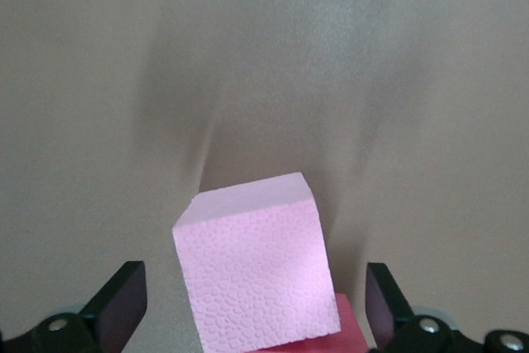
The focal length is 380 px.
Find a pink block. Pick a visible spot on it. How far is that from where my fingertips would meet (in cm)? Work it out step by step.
Where the fingertips would meet: pixel (256, 287), depth ~ 16.4 cm
Pink block: pixel (249, 240), depth ~ 15.2 cm
Forward = object depth - fingertip depth = 15.2 - 16.4 = -1.2 cm
Right of the fingertips ~ -0.2 cm
Down from the fingertips ~ -2.4 cm
Distance = sqrt(forward**2 + right**2 + down**2) = sqrt((-1.2)**2 + (-0.2)**2 + (-2.4)**2) = 2.7 cm
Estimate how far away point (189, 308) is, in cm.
21.9
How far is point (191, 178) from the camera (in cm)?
21.1
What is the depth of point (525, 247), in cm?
22.1
